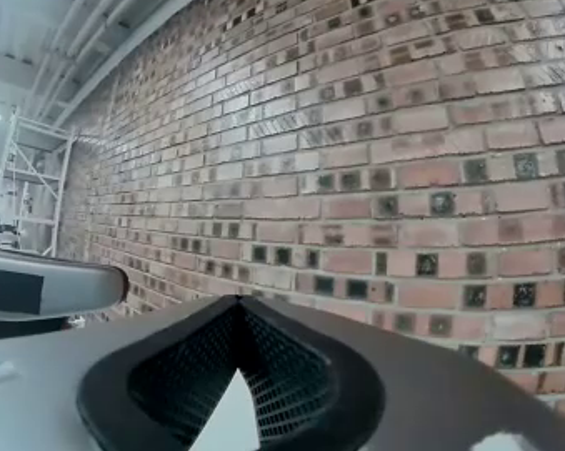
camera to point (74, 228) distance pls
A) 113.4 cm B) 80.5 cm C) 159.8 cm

C)

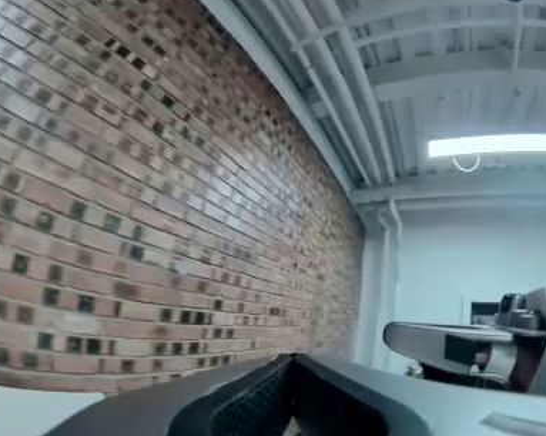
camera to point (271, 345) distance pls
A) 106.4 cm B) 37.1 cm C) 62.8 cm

A)

